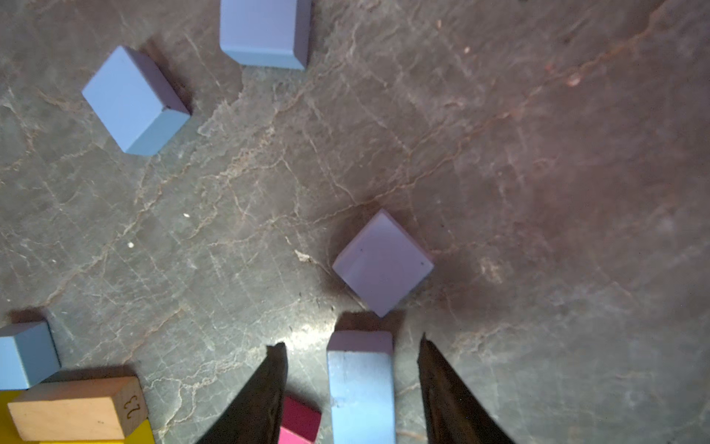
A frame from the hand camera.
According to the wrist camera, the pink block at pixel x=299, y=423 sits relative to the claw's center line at 5cm down.
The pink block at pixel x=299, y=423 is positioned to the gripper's left.
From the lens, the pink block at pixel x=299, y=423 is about 12cm away.
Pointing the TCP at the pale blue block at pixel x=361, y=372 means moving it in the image down.
